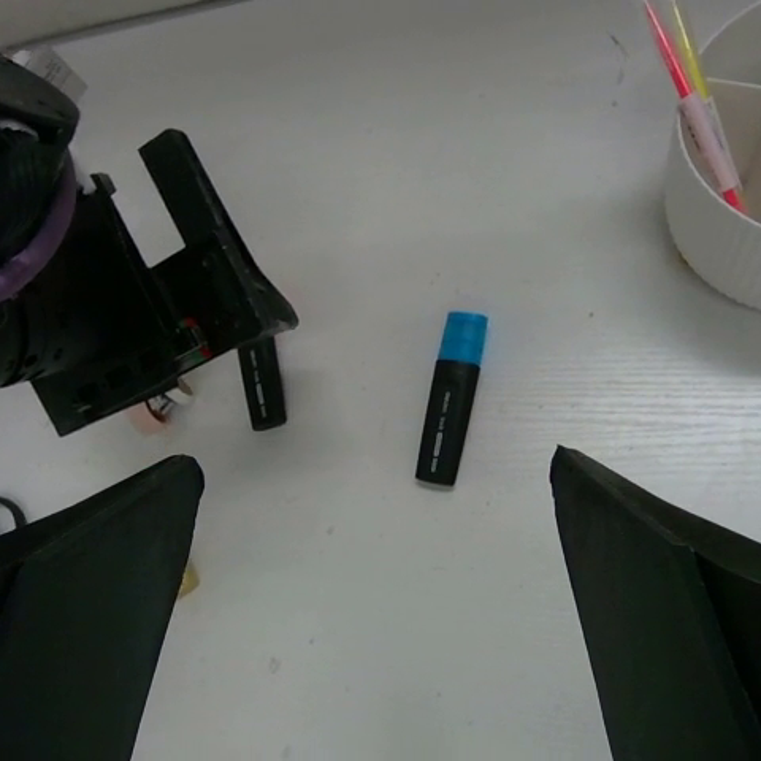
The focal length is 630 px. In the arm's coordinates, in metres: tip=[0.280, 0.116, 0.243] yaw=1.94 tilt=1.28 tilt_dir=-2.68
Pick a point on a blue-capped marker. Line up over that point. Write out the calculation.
Blue-capped marker: at (458, 365)
Spot straight below the gripper: (506, 564)
Error right in the picture ≈ -0.017 m
Error up in the picture ≈ 0.114 m
Picture right, in the arm's axes = (cos(yaw), sin(yaw)) = (cos(1.94), sin(1.94)) = (-0.361, 0.933)
Picture up, in the arm's axes = (-sin(yaw), cos(yaw)) = (-0.933, -0.361)
Move = error right · picture right + error up · picture up = -0.017 · (-0.361, 0.933) + 0.114 · (-0.933, -0.361) = (-0.100, -0.057) m
Goal = tip + move = (0.280, 0.116) + (-0.100, -0.057) = (0.180, 0.059) m
Length of the move = √((-0.100)² + (-0.057)²) = 0.115 m
Lined up before moving (within 0.02 m)? 0.115 ≥ 0.02, so no
